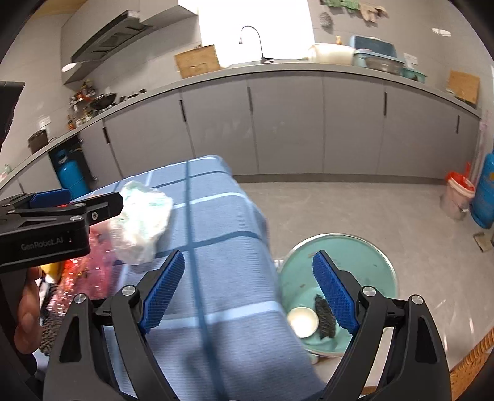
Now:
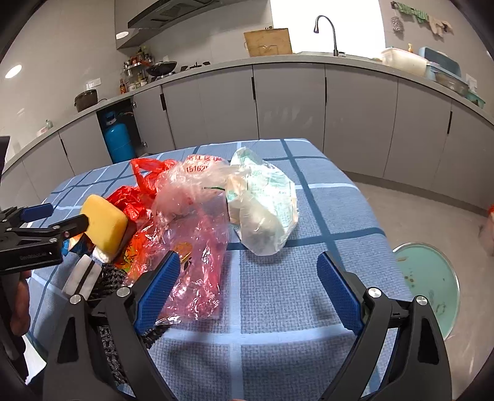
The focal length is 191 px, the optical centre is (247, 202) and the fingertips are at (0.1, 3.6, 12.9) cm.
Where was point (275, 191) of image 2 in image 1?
[152, 213]
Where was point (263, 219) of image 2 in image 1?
[128, 238]
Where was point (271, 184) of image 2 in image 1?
[151, 208]
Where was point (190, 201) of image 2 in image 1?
[94, 231]
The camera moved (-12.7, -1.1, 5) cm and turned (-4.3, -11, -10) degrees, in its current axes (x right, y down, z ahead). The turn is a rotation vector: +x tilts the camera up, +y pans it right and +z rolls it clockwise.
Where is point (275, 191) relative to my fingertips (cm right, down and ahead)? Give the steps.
In image 1: (152, 213)
Lens distortion: too large to triangulate
Depth: about 23.5 cm
Right of the camera = (x - centre x) * depth / focal length = (275 - 247) * 23.5 / 191 = 3.4 cm
Down from the camera = (y - centre y) * depth / focal length = (191 - 202) * 23.5 / 191 = -1.4 cm
From the fingertips = (right, down, depth) - fingertips = (3.4, -1.4, 23.5) - (0.1, 3.6, 12.9) = (3.3, -5.0, 10.6) cm
Between the fingers? no
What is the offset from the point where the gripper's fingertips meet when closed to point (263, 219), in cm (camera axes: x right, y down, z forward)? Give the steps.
In image 1: (128, 238)
Lens distortion: too large to triangulate
Depth: about 17.8 cm
Right of the camera = (x - centre x) * depth / focal length = (263 - 247) * 17.8 / 191 = 1.5 cm
Down from the camera = (y - centre y) * depth / focal length = (219 - 202) * 17.8 / 191 = 1.6 cm
From the fingertips = (right, down, depth) - fingertips = (1.5, 1.6, 17.8) - (0.1, 3.6, 12.9) = (1.4, -2.0, 4.9) cm
Between the fingers? no
